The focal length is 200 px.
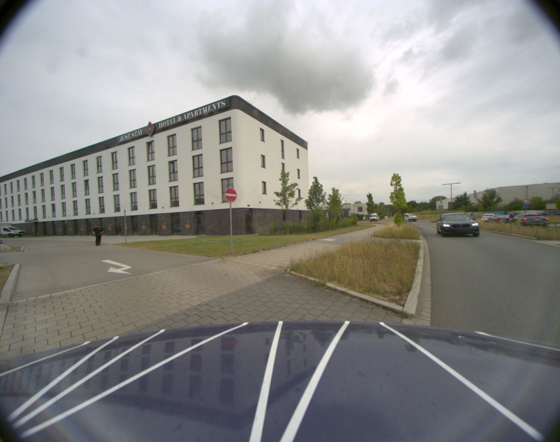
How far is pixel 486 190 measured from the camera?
6717 cm

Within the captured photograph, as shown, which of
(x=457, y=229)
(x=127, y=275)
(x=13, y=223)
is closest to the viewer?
(x=127, y=275)

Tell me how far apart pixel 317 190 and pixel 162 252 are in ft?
60.7

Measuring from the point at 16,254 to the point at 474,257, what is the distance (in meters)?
26.3

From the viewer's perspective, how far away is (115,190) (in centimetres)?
2949

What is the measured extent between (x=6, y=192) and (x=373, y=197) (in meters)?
89.4

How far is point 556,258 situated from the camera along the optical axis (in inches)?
259

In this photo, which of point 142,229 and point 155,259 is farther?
point 142,229

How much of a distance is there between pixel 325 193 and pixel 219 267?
2029 centimetres

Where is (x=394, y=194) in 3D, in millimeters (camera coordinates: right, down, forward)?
(11597, -2968, 20150)

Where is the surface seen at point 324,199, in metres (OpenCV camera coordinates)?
(5.35, -2.88, 24.26)

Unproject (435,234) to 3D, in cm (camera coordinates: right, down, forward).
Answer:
(1326, 102, 1690)

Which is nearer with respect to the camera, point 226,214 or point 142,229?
point 226,214

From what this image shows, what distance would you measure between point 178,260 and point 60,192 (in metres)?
46.6

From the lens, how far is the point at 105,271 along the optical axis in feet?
22.4

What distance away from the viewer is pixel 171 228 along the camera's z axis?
24.6 metres

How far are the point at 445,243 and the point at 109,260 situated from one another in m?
18.1

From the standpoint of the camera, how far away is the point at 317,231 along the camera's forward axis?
63.8ft

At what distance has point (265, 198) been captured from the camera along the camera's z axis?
931 inches

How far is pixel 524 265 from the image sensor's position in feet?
19.8

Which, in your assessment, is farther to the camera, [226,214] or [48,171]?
[48,171]

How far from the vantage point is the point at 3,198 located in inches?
1907

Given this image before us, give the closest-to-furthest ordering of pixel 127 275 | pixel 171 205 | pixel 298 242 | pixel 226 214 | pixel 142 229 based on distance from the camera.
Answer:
pixel 127 275
pixel 298 242
pixel 226 214
pixel 171 205
pixel 142 229
